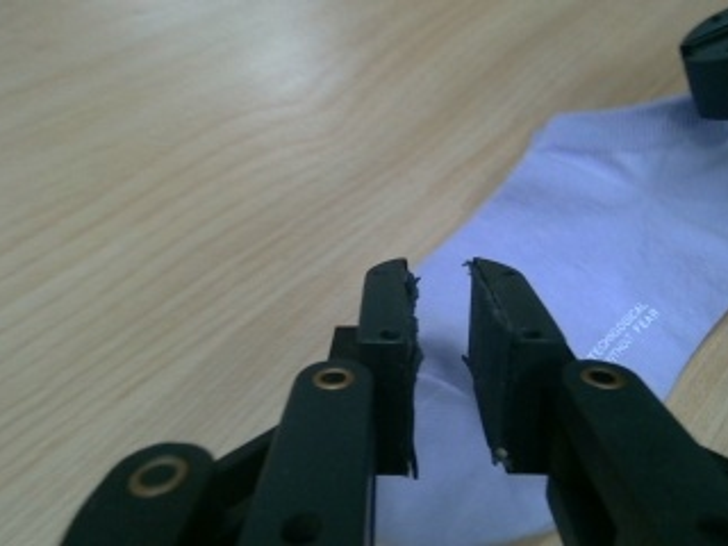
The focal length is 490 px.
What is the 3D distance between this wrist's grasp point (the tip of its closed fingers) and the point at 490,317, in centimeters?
2.7

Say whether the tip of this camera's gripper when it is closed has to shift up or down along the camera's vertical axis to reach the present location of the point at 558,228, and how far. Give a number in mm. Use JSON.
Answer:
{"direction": "up", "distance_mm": 22}

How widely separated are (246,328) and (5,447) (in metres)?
0.071

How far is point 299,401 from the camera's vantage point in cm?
6.6

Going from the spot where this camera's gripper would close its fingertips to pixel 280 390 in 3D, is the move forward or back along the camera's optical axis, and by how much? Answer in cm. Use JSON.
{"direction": "forward", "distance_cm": 3.4}

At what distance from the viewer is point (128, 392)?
0.480 feet

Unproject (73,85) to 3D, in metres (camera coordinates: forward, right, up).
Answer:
(0.219, -0.126, 0.082)

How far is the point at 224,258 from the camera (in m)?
0.170

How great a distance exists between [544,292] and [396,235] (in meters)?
0.054

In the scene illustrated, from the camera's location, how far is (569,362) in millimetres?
72

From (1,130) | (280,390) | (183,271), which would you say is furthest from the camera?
(1,130)

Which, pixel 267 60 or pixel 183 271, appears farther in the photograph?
pixel 267 60

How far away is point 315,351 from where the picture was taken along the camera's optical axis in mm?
152

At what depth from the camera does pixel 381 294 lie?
0.297ft

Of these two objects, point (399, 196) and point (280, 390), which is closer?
point (280, 390)

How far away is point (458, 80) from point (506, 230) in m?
0.087

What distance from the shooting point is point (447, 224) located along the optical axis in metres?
0.176

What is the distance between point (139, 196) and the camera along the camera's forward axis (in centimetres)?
18.5

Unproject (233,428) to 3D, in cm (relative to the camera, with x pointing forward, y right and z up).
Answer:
(14.0, -3.7, -4.4)

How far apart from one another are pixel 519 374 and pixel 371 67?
0.186m

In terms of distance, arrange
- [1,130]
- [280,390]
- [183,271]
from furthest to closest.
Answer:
[1,130] > [183,271] > [280,390]

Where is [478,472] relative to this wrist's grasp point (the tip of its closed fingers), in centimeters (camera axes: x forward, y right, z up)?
(1.2, 1.3, -4.4)

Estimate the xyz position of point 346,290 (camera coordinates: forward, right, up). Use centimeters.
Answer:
(16.3, -0.5, -0.6)

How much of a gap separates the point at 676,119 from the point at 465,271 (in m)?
0.111

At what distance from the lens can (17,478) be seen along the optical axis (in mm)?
134

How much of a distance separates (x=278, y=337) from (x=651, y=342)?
11.6cm

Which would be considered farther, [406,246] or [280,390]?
[406,246]
